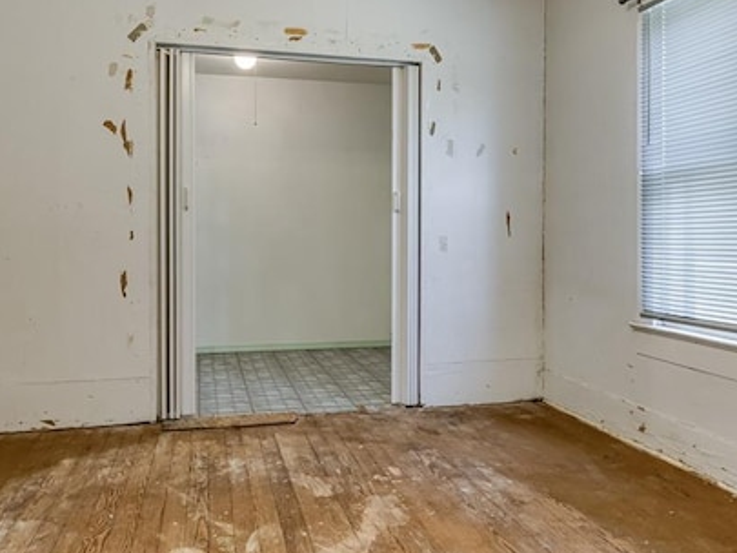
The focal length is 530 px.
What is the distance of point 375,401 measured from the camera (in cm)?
358

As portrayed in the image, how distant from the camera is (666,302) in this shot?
281 centimetres

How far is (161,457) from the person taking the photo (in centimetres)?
251

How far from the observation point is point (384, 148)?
539 cm

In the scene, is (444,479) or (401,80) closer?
(444,479)

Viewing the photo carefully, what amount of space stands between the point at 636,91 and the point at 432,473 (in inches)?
86.3

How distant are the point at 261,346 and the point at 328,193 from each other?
1.64 meters

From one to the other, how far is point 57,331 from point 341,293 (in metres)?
2.95

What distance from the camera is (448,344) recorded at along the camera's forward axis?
3.50 metres

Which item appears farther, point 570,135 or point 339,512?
point 570,135

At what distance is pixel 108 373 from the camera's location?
2854mm

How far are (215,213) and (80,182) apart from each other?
218 cm

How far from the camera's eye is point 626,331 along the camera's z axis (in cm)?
304

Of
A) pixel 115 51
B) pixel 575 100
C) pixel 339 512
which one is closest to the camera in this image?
pixel 339 512

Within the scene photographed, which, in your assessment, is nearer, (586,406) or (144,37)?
(144,37)

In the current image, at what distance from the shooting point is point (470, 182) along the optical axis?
3.48 meters

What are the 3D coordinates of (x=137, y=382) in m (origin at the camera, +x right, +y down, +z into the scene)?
(-1.32, 0.60, 2.91)

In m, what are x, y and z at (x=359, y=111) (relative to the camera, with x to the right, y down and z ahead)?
(-0.11, -1.66, 5.26)

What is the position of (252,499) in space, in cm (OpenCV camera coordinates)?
(-48, 89, 215)

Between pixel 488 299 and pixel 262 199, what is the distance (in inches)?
97.4

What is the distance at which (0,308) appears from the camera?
2.64 metres

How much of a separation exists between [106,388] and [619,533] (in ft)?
8.18

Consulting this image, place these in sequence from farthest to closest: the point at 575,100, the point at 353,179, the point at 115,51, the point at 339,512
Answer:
the point at 353,179 > the point at 575,100 > the point at 115,51 > the point at 339,512
